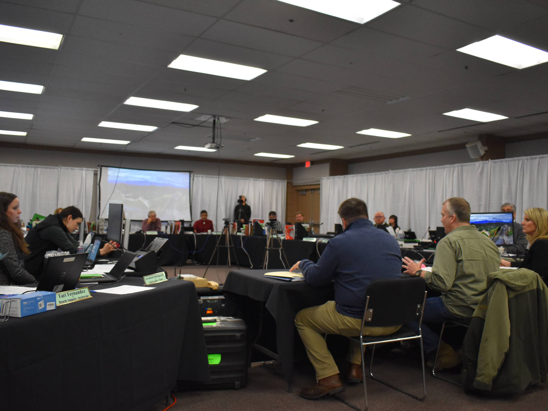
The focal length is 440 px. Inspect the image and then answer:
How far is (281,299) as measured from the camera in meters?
2.70

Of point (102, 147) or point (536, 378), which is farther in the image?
point (102, 147)

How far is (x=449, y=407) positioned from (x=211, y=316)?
1.64 m

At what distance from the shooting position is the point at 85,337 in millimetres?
1745

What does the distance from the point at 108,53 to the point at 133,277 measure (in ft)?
9.30

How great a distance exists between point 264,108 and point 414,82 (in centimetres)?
240

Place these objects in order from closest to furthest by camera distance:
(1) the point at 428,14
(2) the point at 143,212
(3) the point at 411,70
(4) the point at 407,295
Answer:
(4) the point at 407,295, (1) the point at 428,14, (3) the point at 411,70, (2) the point at 143,212

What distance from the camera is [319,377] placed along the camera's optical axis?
2.68 m

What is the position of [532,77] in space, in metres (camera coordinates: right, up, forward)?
(2.96, 1.47, 4.95)

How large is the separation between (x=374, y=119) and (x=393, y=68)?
2519mm

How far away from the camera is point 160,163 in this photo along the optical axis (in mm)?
12330

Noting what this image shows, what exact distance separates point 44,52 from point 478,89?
16.5ft

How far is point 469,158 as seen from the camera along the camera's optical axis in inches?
365

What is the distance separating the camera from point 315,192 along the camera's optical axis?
13142mm

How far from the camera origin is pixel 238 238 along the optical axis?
30.3 ft

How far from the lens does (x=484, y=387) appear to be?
8.42 ft

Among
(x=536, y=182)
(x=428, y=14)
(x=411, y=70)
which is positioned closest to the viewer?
(x=428, y=14)

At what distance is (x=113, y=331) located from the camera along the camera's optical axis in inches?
75.7

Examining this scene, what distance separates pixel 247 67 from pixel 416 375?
143 inches

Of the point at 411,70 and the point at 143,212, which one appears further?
the point at 143,212

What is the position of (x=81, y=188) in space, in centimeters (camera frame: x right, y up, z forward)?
(-488, 44, 1128)

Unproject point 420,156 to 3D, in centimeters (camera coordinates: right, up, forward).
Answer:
(353, 117, 1043)

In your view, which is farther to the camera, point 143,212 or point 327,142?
point 143,212
